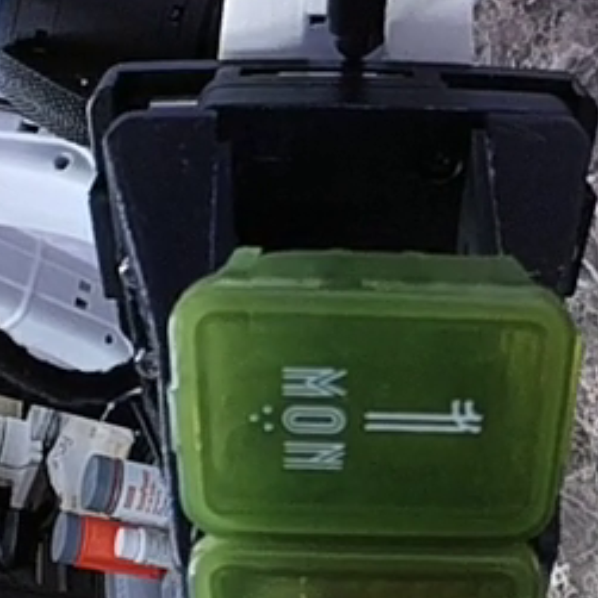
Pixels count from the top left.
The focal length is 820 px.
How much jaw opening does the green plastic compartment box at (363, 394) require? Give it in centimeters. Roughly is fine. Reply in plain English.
It's about 4 centimetres across.
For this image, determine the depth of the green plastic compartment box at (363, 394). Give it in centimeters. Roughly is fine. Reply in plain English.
Estimated at 8 centimetres.
